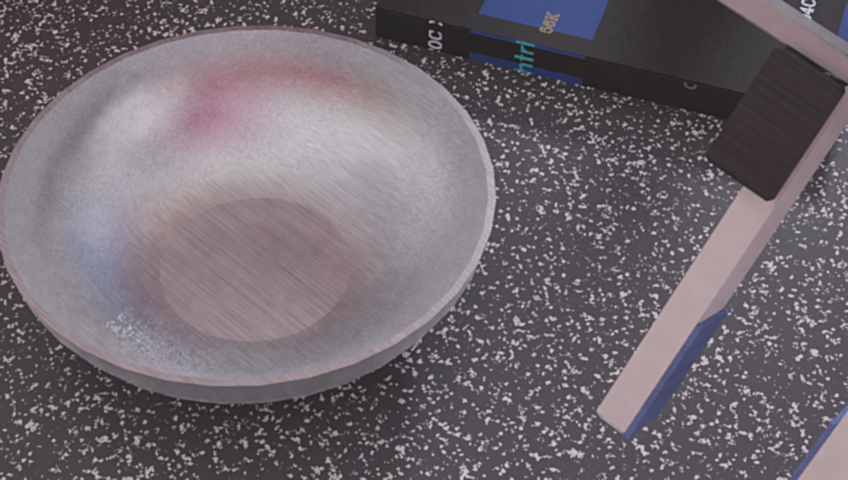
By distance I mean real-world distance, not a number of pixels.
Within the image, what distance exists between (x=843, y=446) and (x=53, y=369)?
14.19 inches

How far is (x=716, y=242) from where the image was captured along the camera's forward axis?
39.6 cm

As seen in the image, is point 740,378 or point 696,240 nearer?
point 740,378

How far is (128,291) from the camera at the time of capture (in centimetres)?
67.2

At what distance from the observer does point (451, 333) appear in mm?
667

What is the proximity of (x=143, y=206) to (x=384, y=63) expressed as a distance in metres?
0.120

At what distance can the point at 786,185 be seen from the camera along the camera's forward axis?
386 millimetres

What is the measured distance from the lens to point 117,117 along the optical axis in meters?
0.705

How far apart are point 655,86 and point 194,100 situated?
0.209 metres

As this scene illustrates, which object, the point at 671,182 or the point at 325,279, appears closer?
the point at 325,279

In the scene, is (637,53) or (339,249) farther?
(637,53)

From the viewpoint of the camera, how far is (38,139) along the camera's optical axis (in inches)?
26.47

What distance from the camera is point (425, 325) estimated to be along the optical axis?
0.605 meters

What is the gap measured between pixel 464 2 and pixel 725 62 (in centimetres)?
12.6

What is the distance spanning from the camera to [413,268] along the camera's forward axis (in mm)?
674

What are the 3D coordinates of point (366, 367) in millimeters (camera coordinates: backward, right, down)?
(-600, -21, 47)

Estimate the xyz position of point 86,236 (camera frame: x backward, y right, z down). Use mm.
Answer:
(-680, -140, -1)
